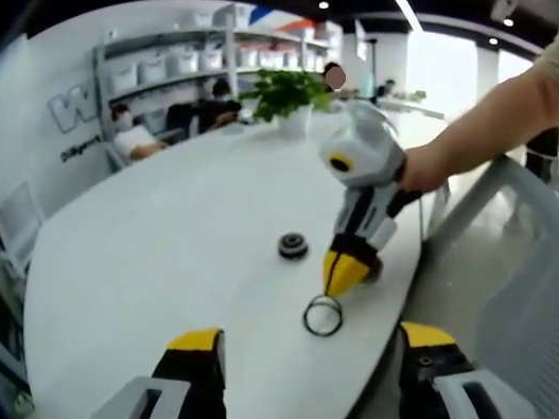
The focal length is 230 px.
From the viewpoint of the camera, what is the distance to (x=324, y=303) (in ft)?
0.794

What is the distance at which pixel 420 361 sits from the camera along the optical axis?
0.193 feet

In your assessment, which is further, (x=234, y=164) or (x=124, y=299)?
(x=234, y=164)

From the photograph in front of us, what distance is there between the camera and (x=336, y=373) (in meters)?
0.168

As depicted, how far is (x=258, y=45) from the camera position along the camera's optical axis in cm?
270.0

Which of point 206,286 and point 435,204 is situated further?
point 435,204

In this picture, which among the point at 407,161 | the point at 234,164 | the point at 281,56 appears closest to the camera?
the point at 407,161

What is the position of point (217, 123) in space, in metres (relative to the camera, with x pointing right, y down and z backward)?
(-0.587, -0.802, -1.951)

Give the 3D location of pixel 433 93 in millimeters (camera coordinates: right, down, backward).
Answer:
(3304, -2697, -3685)

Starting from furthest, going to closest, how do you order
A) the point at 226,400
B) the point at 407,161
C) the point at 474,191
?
the point at 474,191 → the point at 407,161 → the point at 226,400

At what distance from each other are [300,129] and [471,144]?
788 mm

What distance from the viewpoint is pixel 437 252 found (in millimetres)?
288

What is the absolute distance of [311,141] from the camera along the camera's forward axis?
0.822 meters

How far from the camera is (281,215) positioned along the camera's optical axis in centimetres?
41.0

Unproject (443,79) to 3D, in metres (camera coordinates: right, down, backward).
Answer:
(3.476, -3.023, -3.371)

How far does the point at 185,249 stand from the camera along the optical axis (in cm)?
35.4

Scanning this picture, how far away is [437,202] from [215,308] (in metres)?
0.467

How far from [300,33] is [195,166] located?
350.8 centimetres

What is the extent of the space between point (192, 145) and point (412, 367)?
113.4 centimetres

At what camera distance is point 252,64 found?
8.202 ft

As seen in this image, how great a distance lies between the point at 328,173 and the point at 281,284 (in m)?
0.356

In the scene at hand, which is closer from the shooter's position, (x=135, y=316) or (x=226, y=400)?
(x=226, y=400)

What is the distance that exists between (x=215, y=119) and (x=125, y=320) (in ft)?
6.994
